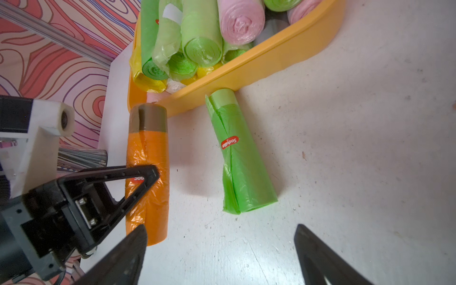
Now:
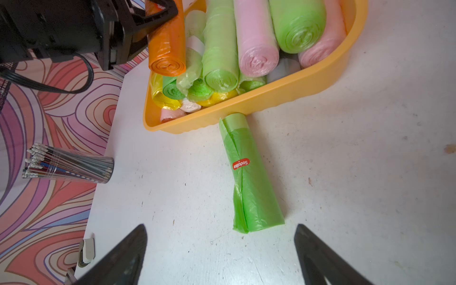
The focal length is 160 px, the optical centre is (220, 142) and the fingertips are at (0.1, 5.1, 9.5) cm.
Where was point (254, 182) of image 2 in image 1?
[244, 160]
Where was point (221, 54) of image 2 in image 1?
[199, 19]
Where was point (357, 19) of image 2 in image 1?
out of view
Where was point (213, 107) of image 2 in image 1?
[195, 83]
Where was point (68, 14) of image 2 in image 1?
out of view
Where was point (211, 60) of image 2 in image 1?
[188, 27]
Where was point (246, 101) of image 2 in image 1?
[230, 71]
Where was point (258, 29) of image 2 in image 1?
out of view
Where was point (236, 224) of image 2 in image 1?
[226, 205]
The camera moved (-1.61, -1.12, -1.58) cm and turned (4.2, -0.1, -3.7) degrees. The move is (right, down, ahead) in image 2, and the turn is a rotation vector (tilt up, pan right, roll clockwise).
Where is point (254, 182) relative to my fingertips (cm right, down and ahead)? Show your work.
In image 1: (244, 160)
Lens distortion: small
Without the rotation = (244, 160) rotated by (-4.2, 0.1, 3.7) degrees = (243, 174)
Shift in x = 243 − 254 = -11 px
Pixels from centre = 243 − 220 = 23 px
Depth = (focal length × move right − pixels from centre × move ahead) ÷ shift = (160 × (-1.61) − 23 × (-1.58)) ÷ (-11) = (-257.6 − (-36.34)) ÷ (-11) = -221.26 ÷ (-11) = 20.1 cm
Right of the camera ≈ 4.3 cm
Down from the camera ≈ 4.7 cm
Offset = (right, down, depth) − fingertips = (4.3, 4.7, 20.1) − (0.1, 5.1, 9.5) = (4.2, -0.4, 10.6) cm
Between the fingers? no
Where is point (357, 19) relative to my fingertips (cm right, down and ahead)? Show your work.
In image 1: out of view, so can't triangulate
Depth ≈ 13.6 cm
Right of the camera ≈ 11.8 cm
Down from the camera ≈ -9.8 cm
Offset = (right, down, depth) − fingertips = (11.8, -9.8, 13.6) − (0.1, 5.1, 9.5) = (11.7, -14.9, 4.1) cm
Between the fingers? no
